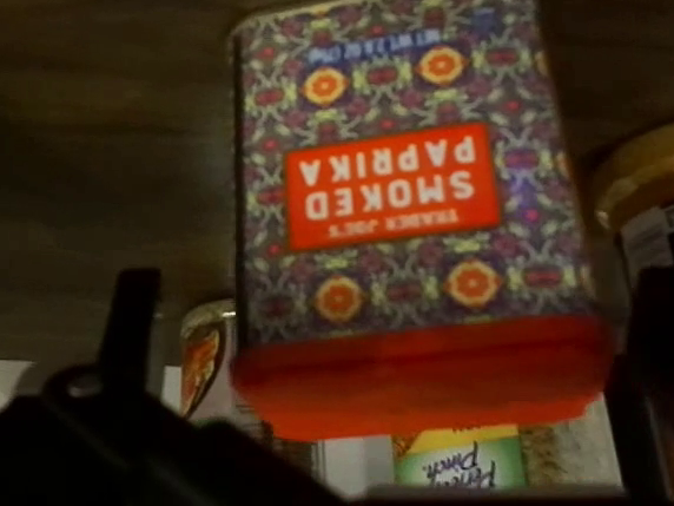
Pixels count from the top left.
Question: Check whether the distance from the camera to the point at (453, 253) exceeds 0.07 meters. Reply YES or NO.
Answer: YES

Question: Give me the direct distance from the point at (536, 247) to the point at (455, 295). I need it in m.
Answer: About 0.015 meters

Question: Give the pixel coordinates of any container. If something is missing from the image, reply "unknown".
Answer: (417, 177)

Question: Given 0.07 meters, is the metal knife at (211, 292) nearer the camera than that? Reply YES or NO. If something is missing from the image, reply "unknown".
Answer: unknown

